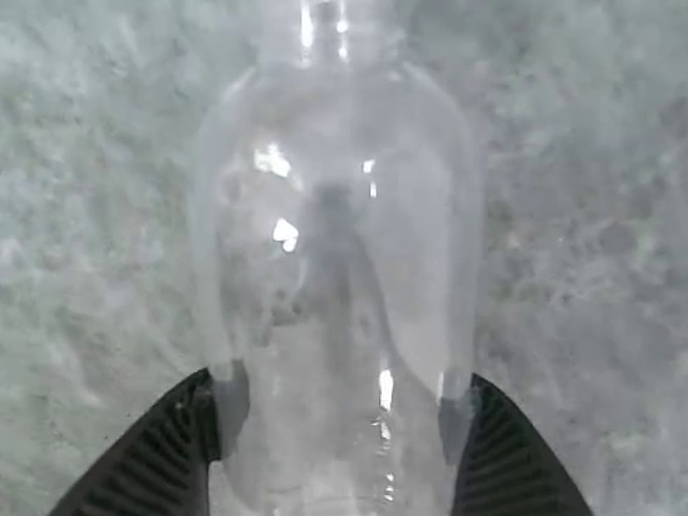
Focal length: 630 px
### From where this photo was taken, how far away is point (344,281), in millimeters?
about 118mm

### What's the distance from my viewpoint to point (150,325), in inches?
about 5.1in

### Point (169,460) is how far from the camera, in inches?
about 4.0in

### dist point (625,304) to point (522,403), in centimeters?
about 3.0cm

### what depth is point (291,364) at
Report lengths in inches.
about 5.0in

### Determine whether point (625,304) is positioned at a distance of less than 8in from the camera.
yes

